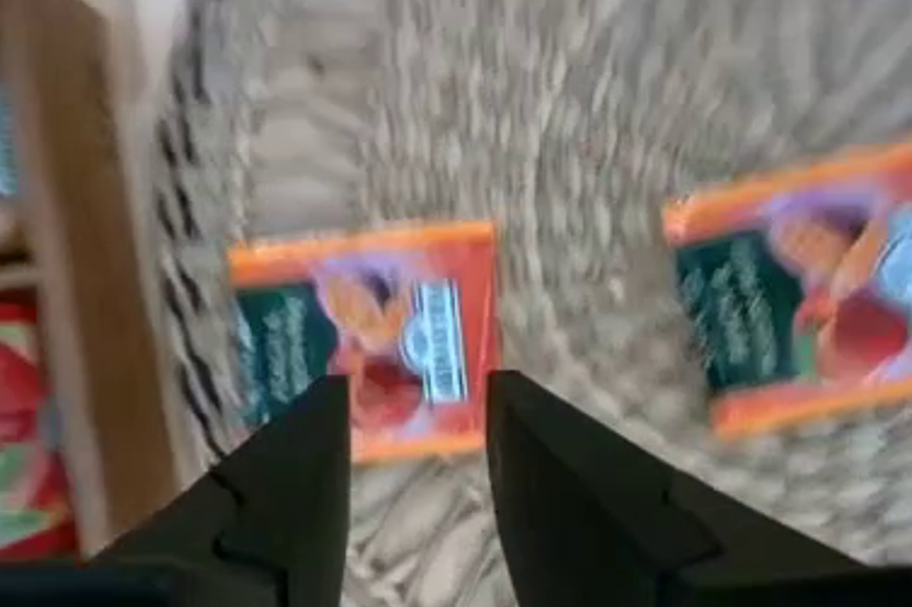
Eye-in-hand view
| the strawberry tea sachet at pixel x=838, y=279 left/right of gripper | right |
